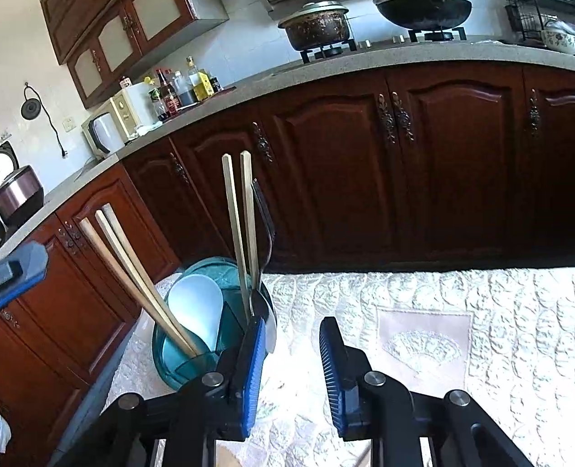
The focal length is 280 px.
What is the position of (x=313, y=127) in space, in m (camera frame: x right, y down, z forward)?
(0.076, -0.321, 0.797)

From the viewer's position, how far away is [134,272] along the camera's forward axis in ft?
0.73

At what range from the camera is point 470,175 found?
2.260 ft

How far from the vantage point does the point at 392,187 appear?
2.700 feet

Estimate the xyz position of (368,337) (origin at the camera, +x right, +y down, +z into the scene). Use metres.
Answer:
(0.086, 0.108, 0.270)

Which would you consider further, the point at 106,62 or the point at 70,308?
the point at 106,62

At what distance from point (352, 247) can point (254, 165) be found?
1.533 ft

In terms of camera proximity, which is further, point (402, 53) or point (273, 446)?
point (402, 53)

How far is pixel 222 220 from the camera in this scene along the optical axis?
1182mm

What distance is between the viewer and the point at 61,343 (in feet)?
2.73

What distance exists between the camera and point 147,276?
0.23 m

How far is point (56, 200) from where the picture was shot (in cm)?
87.8

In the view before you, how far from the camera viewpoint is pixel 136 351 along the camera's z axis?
35.2 centimetres

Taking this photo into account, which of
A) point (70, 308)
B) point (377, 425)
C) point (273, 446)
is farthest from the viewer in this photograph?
point (70, 308)

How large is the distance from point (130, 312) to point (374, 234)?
3.850 feet

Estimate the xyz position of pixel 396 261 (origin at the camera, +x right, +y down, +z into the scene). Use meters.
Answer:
(0.408, 0.099, 0.993)

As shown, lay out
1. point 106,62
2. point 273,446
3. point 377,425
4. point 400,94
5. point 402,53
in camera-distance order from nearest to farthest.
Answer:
point 377,425
point 273,446
point 402,53
point 400,94
point 106,62

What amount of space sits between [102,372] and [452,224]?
1586 millimetres

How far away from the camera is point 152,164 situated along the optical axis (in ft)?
3.64

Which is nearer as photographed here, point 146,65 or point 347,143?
point 347,143

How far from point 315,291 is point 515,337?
0.23m

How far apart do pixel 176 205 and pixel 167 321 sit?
1.08 meters

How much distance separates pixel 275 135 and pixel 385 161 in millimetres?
351
